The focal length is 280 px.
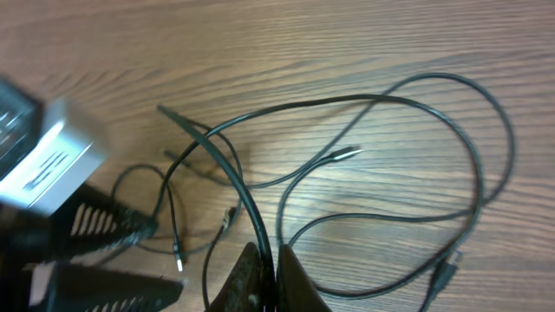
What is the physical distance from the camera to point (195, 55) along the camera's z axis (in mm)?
347

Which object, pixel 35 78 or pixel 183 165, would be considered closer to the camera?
pixel 183 165

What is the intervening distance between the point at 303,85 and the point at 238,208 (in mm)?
153

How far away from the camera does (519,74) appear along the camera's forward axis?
0.870 feet

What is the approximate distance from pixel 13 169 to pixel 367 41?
0.307 metres

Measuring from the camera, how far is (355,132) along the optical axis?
29.1 centimetres

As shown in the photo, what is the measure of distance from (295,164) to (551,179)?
0.754ft

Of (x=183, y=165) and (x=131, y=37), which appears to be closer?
(x=183, y=165)

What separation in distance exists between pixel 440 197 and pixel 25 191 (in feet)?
0.995

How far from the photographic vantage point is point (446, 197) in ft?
0.867

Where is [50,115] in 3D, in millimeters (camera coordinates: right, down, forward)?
(-99, -17, 124)

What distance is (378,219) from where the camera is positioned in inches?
10.81

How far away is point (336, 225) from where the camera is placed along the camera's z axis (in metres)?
0.283

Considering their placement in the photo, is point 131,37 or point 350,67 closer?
point 350,67

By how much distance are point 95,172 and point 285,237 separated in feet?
0.837

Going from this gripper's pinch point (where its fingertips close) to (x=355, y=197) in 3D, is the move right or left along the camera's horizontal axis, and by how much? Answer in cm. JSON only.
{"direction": "right", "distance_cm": 8.1}

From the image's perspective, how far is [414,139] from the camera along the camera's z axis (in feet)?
0.911

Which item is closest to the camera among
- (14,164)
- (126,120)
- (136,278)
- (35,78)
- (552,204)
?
(14,164)

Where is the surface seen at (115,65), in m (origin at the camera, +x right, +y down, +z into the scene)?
(-0.212, -0.119, 0.372)

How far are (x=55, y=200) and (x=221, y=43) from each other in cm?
26.3

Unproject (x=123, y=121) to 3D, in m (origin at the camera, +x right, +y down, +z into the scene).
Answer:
(-0.193, -0.042, 0.356)

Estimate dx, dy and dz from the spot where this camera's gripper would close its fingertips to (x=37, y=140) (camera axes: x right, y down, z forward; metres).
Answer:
(-0.101, -0.041, 0.024)

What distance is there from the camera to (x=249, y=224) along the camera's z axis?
11.90 inches

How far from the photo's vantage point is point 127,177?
1.127 feet

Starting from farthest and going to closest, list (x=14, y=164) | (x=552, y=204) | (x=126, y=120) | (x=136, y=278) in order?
(x=126, y=120)
(x=552, y=204)
(x=136, y=278)
(x=14, y=164)

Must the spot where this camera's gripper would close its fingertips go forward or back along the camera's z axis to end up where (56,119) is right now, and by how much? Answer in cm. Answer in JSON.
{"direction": "forward", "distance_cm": 2.6}

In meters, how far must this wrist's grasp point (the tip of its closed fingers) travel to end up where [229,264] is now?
0.228
